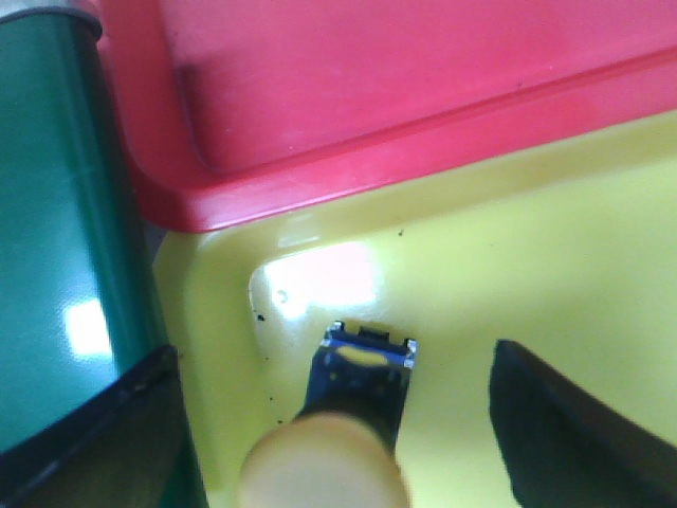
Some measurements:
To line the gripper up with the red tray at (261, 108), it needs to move 0.032 m left.
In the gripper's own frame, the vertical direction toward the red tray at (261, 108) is up.
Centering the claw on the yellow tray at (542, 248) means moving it 0.070 m right and 0.003 m up.
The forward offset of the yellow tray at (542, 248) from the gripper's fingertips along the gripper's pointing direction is 0.076 m.
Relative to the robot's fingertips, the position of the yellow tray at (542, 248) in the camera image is higher.
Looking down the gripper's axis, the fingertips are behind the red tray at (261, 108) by 0.108 m.
